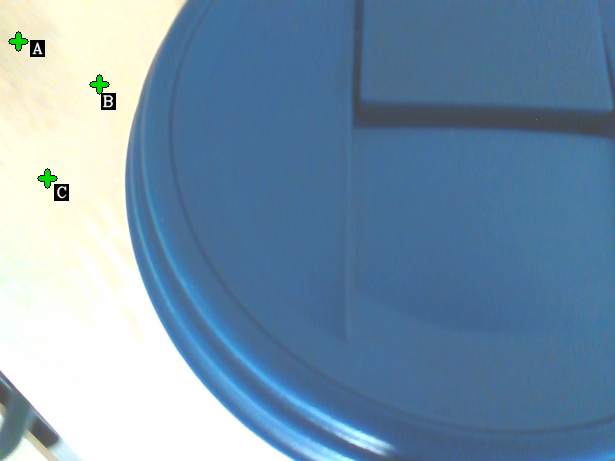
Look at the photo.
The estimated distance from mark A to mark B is 43 millimeters.
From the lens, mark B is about 314 millimeters away.
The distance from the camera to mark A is 298 millimeters.
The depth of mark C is 342 millimeters.
